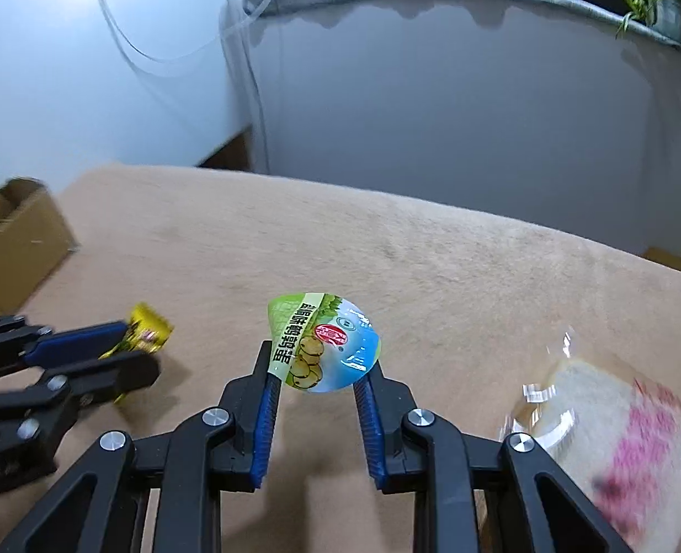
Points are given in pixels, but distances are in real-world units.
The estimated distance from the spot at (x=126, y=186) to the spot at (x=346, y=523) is 346mm.
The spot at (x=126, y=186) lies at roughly 291mm from the camera.
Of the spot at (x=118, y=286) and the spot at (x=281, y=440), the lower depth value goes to the spot at (x=281, y=440).
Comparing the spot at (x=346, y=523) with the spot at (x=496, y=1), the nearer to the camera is the spot at (x=346, y=523).
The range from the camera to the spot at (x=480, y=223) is 217mm.
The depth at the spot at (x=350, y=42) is 510mm.
